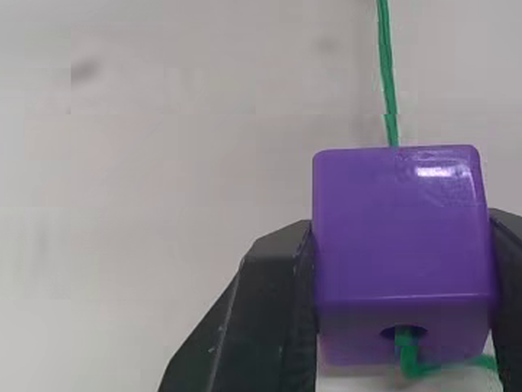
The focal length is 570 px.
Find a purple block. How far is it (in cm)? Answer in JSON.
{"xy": [401, 216], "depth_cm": 9.0}
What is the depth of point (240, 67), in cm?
15.1
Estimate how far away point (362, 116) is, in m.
0.142
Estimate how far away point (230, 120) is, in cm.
14.3
